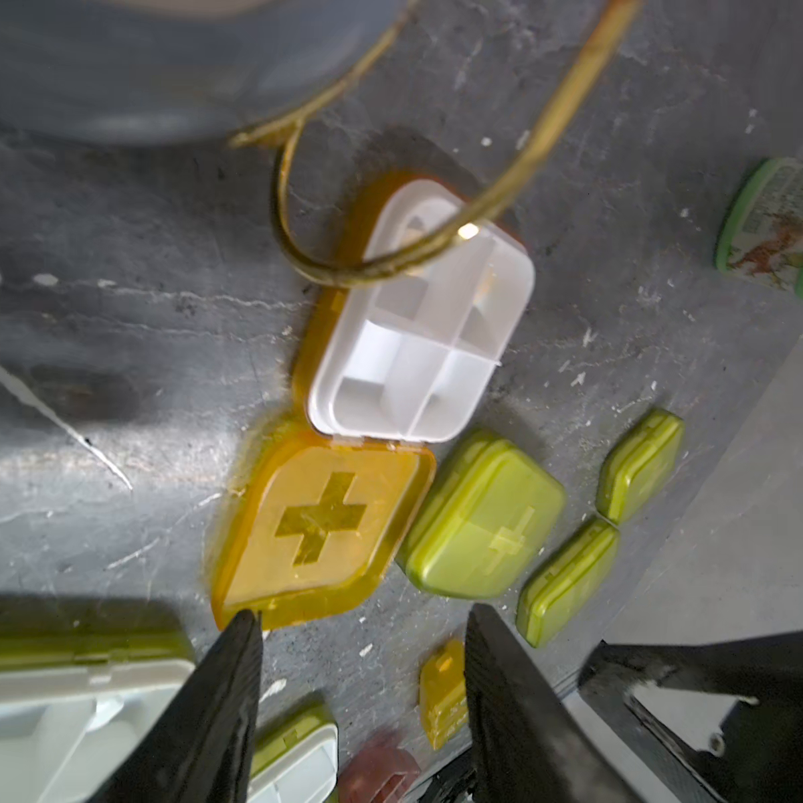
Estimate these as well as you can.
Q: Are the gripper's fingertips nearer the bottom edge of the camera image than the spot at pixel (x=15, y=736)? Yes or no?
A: No.
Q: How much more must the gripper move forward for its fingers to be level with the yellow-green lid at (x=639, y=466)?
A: 18.2 centimetres.
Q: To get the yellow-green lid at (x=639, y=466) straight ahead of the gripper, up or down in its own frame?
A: Down.
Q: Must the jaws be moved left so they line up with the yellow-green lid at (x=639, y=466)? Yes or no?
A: No.
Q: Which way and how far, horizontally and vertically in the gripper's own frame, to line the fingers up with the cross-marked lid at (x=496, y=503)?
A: Right: 5.6 centimetres; down: 3.8 centimetres.
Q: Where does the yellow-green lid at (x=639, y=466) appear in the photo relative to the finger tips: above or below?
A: Above.
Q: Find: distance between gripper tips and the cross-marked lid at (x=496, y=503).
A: 10.8 centimetres.
